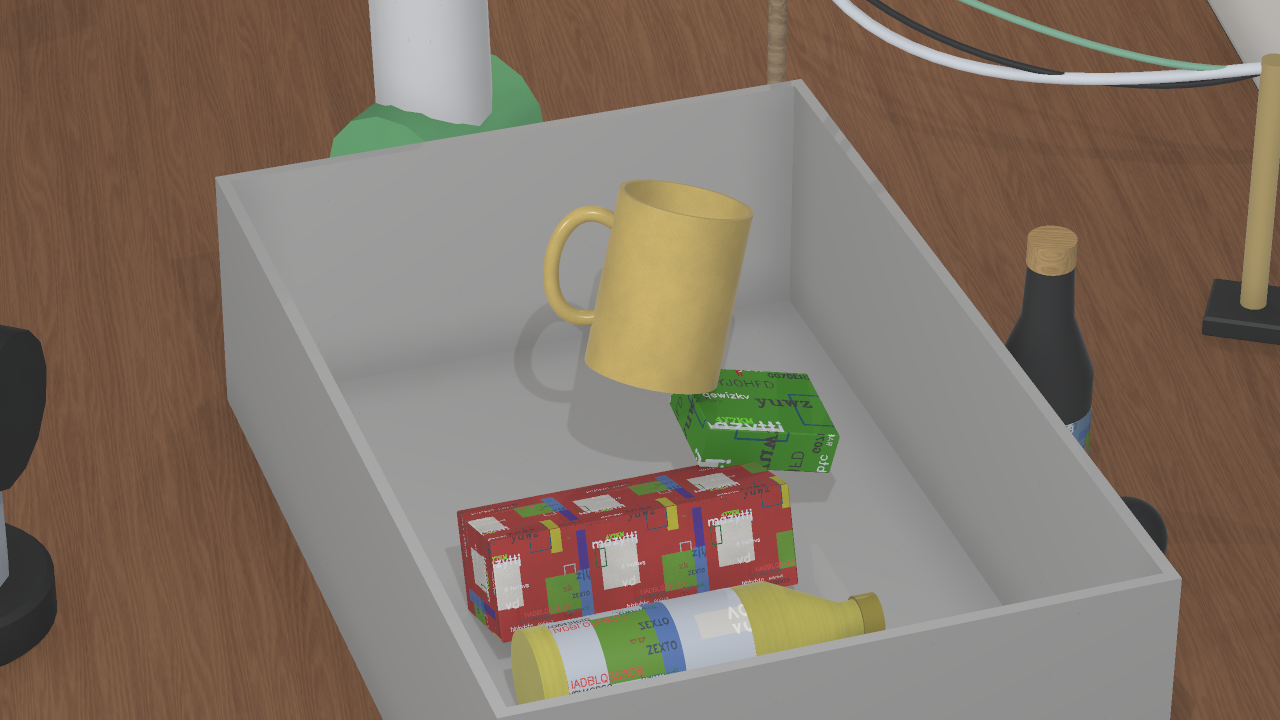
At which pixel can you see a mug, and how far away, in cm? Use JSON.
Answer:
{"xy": [659, 284], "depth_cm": 274.8}

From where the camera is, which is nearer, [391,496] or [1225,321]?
[391,496]

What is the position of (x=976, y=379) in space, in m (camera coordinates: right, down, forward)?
(0.205, 0.012, 2.758)

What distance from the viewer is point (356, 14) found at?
3427 mm

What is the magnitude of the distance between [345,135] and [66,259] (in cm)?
24.3

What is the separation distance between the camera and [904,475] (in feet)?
9.524

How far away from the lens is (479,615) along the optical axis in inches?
108.32

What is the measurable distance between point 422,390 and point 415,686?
16.93 inches

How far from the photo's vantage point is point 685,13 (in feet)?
11.254

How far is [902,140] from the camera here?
327.0cm

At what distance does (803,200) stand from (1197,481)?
1.079 ft

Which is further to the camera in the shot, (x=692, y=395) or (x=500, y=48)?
(x=500, y=48)

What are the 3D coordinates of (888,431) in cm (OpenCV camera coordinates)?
(16.1, 4.6, 293.1)

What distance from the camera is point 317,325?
9.725 ft

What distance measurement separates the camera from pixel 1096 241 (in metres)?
3.152

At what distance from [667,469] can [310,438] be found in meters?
0.271

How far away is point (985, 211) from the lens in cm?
318.6

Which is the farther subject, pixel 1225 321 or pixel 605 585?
pixel 1225 321
